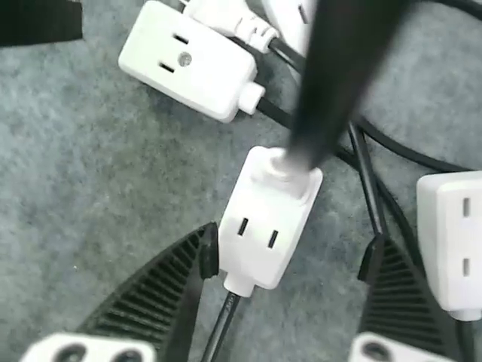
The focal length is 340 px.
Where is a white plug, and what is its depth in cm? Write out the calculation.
Pixel: (173, 53)
Edges: (131, 31), (258, 99)
Span in the image = √((258 − 131)² + (99 − 31)²) = 144 px
Physical span ≈ 5.6 cm
Distance = focal length × physical span / span in the image = 340 × 5.6 / 144 = 13.2 cm
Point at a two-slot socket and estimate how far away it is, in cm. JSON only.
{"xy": [243, 226], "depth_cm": 13.2}
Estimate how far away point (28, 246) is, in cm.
15.2
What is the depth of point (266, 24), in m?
0.12
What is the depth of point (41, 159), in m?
0.15
